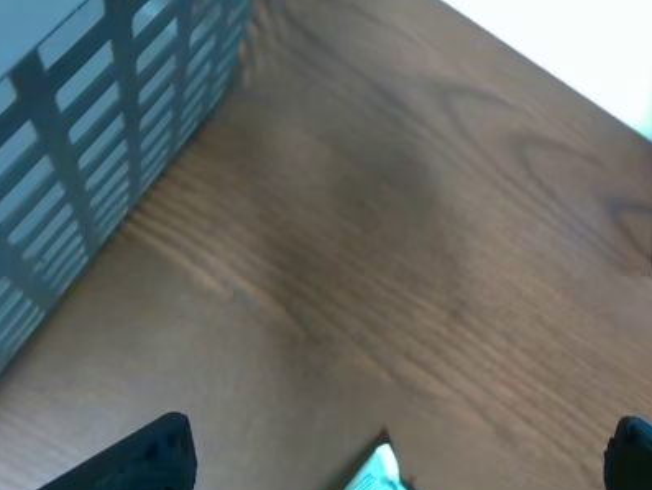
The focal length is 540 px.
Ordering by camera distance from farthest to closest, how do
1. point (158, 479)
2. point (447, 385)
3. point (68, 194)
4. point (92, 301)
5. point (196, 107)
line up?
point (447, 385) > point (92, 301) > point (196, 107) > point (68, 194) > point (158, 479)

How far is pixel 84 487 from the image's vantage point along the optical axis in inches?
2.87

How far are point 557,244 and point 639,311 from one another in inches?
3.94

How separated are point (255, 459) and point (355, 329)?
110 mm

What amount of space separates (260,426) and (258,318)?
72 millimetres

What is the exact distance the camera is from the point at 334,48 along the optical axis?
0.462 m

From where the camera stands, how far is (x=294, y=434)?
35.9cm

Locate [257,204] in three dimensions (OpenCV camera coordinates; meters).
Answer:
(-0.049, -0.029, 0.403)

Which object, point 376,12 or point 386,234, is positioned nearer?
point 386,234

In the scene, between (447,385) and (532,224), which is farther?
(532,224)

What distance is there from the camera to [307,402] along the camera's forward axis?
367 mm

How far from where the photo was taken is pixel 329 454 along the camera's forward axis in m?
0.359

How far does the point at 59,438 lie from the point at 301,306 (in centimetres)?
16.5

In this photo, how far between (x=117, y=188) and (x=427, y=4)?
1.182 feet

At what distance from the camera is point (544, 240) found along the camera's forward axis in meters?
0.450

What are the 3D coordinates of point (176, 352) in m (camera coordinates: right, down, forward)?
(-0.096, 0.070, 0.360)

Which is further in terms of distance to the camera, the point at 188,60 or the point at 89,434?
the point at 89,434

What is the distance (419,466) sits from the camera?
36.9 centimetres

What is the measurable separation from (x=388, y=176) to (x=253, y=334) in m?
0.166

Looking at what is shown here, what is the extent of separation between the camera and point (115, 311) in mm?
360

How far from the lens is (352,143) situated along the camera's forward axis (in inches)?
17.20

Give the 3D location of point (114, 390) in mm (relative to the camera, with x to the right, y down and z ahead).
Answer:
(-129, 90, 346)

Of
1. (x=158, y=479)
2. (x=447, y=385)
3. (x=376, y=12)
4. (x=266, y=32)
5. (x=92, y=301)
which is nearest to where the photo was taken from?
(x=158, y=479)
